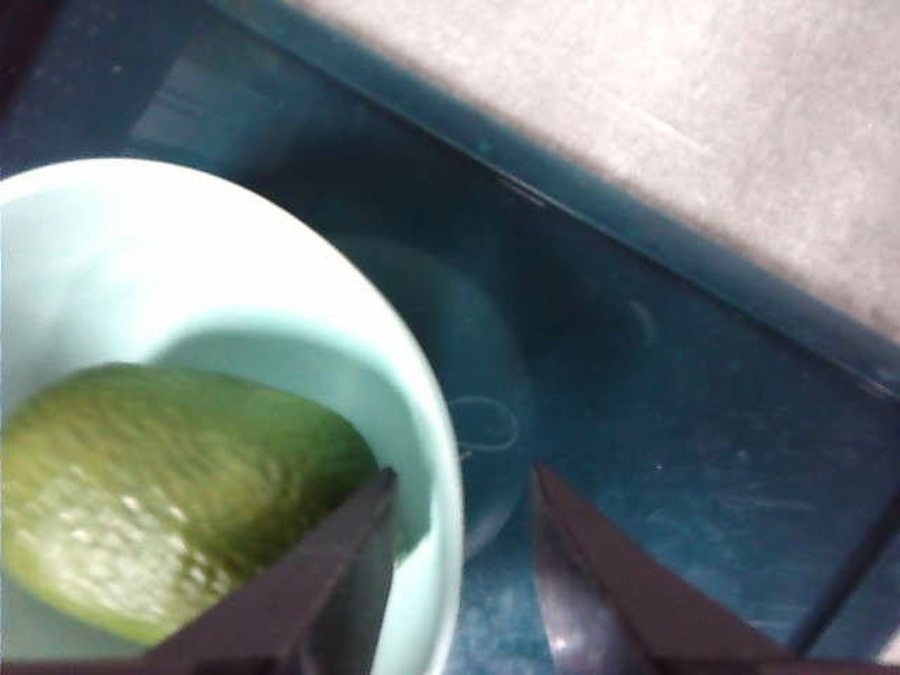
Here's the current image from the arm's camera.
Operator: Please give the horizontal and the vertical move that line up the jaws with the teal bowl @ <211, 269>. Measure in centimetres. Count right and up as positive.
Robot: (-5.3, +3.7)
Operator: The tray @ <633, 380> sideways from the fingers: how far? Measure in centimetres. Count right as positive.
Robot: +3.9
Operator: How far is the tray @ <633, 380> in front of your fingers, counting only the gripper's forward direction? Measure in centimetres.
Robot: 2.9
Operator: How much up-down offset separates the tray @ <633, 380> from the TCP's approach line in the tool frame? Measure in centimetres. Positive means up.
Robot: +0.9
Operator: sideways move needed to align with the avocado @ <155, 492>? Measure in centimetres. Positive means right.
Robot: -5.4
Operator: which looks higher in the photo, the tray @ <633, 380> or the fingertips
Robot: the tray @ <633, 380>
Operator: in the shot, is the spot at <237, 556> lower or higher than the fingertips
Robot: lower
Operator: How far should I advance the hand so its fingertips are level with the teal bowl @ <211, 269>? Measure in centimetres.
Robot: 2.5
